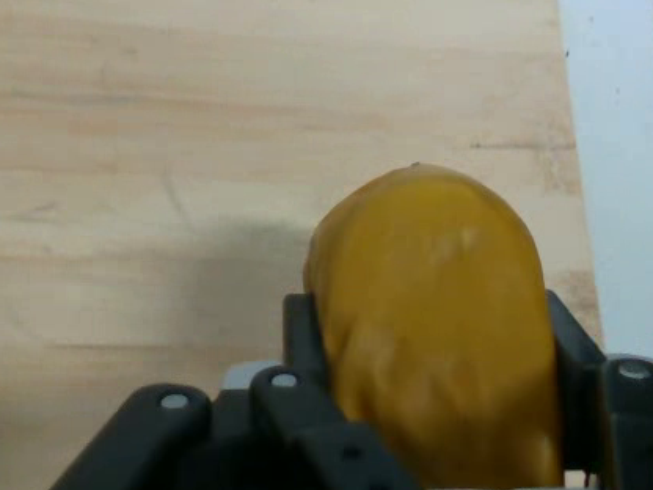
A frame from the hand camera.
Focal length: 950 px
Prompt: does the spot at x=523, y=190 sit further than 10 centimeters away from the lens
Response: yep

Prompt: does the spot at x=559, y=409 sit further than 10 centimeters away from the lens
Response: yep

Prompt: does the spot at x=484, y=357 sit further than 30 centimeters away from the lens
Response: nope

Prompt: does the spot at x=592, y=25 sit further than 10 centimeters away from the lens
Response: yep

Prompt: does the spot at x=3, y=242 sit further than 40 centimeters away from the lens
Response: nope

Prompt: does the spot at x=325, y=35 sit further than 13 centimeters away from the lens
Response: yep

